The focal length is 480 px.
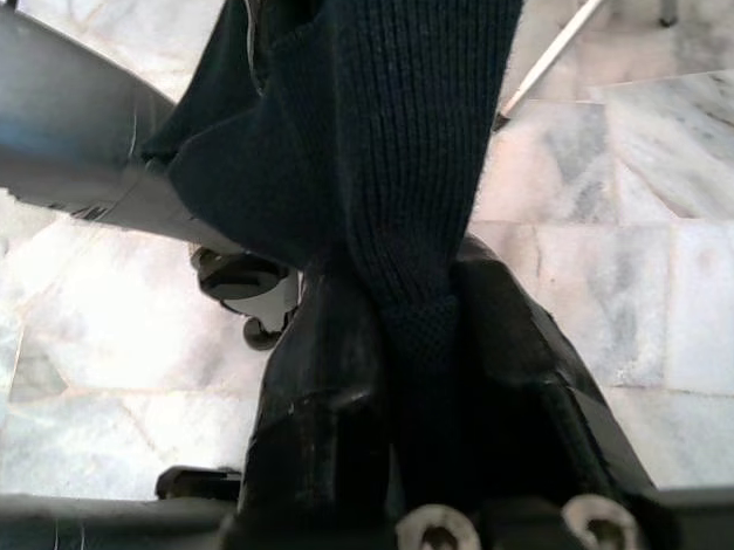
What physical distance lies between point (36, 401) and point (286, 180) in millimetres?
888

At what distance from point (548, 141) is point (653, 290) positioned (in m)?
0.319

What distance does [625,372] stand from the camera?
2.417 ft

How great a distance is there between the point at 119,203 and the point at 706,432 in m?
0.829

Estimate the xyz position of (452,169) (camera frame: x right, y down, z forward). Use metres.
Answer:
(0.011, -0.014, 0.063)

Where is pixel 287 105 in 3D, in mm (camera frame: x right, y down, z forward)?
(-15, -32, 89)

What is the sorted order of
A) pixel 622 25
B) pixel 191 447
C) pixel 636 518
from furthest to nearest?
pixel 622 25
pixel 191 447
pixel 636 518

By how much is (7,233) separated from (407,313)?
3.460 ft

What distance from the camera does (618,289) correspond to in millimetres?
777

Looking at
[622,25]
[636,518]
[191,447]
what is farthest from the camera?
[622,25]

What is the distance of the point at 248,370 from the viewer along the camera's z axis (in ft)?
2.508

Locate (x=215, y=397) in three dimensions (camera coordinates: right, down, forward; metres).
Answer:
(-0.240, 0.194, 0.754)

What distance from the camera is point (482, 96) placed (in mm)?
61

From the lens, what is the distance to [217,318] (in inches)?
31.36

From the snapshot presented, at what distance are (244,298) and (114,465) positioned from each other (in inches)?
17.74

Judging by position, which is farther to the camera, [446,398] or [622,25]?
[622,25]

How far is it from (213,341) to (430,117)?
0.781 meters

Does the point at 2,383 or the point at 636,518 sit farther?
the point at 2,383

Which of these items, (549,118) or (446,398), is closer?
(446,398)

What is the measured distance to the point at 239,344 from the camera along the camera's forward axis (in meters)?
0.780

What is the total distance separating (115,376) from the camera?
2.561ft

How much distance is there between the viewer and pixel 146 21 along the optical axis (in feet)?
3.481

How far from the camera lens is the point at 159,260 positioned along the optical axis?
0.838 metres
